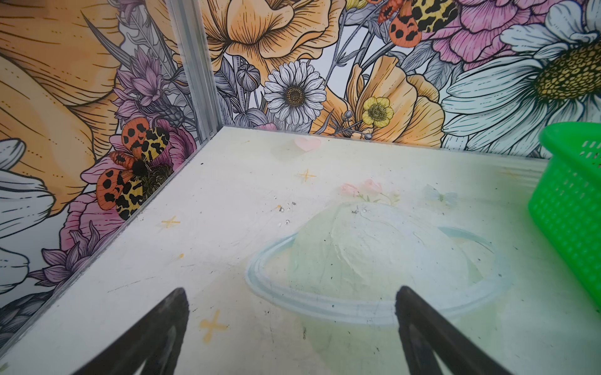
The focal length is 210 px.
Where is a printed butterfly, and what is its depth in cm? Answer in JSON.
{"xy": [120, 186], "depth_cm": 30.5}
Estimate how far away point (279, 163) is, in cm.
35.3
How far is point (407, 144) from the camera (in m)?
0.441
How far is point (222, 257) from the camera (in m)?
0.228
